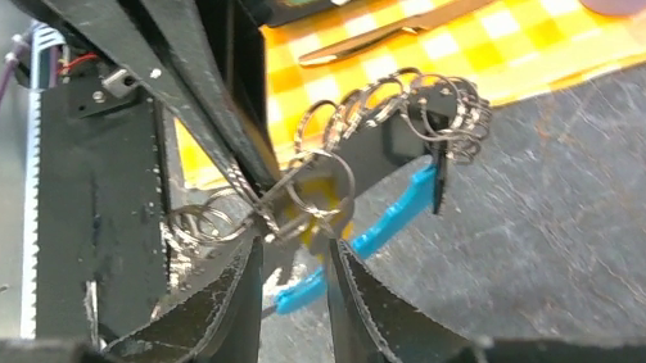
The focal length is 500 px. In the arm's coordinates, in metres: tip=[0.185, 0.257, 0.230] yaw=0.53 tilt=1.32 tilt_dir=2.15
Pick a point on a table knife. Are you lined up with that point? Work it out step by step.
Table knife: pixel (420, 22)
Going straight down, the gripper lands at: (359, 350)
Gap right in the picture ≈ 0.070 m
Gap up in the picture ≈ 0.265 m
Picture right, in the arm's axes = (cos(yaw), sin(yaw)) = (cos(0.53), sin(0.53)) = (0.863, 0.506)
Picture up, in the arm's axes = (-sin(yaw), cos(yaw)) = (-0.506, 0.863)
Move = gap right · picture right + gap up · picture up = 0.070 · (0.863, 0.506) + 0.265 · (-0.506, 0.863) = (-0.074, 0.264) m
Target = tip + move = (0.185, 0.257) + (-0.074, 0.264) = (0.111, 0.521) m
Distance to move = √((-0.074)² + 0.264²) = 0.274 m
Lined up (within 0.02 m)? 0.274 ≥ 0.02, so no
